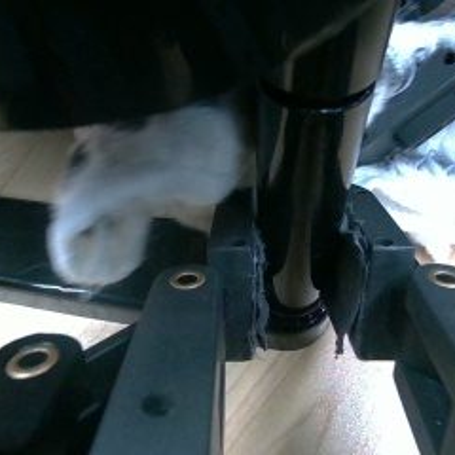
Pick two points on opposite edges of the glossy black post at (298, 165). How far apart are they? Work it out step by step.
True size ≈ 1.7 cm
Endpoints: (259, 157), (350, 177)
Size in the image = √((350 − 259)² + (177 − 157)²) = 93 px
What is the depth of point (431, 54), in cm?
10.6
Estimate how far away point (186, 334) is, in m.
0.061
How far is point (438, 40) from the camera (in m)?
0.106
